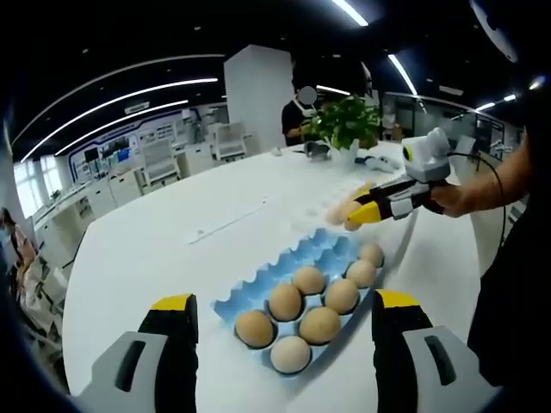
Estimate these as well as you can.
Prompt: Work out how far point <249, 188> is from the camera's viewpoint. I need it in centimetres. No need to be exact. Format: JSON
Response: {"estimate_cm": 63}

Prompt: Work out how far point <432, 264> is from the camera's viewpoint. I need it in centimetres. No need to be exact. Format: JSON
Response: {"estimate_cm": 24}

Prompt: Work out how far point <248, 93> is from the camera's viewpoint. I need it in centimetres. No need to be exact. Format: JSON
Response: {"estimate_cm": 283}

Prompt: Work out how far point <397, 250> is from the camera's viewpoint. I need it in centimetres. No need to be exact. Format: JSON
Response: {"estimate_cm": 30}

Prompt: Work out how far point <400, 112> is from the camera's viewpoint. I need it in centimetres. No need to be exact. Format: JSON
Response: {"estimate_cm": 435}

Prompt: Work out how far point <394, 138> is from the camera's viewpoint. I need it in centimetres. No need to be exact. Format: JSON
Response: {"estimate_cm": 475}

